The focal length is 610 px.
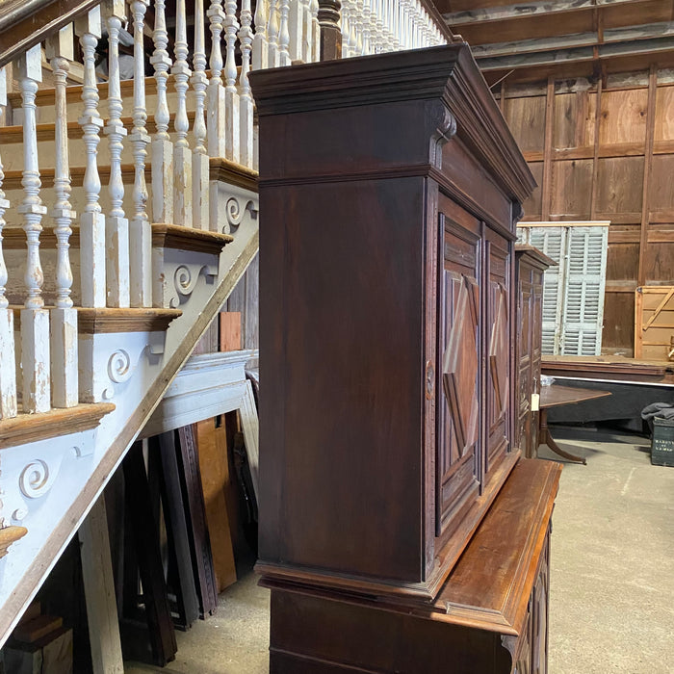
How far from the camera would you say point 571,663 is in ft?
8.00

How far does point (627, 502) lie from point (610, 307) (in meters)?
3.67

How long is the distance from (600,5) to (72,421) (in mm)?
6836

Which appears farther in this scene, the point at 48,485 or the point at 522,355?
the point at 522,355

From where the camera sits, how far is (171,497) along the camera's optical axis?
2701 millimetres

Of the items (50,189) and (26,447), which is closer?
(26,447)

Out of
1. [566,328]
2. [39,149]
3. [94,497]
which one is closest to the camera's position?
[94,497]

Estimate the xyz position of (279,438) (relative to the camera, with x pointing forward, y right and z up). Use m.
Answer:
(1.15, -0.11, -0.19)

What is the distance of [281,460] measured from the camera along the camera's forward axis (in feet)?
3.80

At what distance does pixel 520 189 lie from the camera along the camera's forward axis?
1.90 m

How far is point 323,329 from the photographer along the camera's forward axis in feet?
3.63

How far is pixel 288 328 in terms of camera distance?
44.6 inches

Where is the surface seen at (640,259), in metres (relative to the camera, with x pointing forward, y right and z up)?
(7.13, 3.56, 0.91)

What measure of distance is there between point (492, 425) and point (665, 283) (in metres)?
6.36

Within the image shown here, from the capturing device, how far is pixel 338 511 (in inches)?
44.0

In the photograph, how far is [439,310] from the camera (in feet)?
3.61

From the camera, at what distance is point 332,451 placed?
112 cm

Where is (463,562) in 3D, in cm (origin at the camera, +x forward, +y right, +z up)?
(128, 27, -48)

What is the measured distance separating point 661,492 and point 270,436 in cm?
430

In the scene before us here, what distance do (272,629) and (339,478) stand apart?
1.30 ft

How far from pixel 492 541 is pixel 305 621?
479 mm

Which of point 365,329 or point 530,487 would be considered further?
point 530,487

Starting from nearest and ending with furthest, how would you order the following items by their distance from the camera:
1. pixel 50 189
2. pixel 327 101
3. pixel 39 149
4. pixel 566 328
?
pixel 327 101, pixel 50 189, pixel 39 149, pixel 566 328
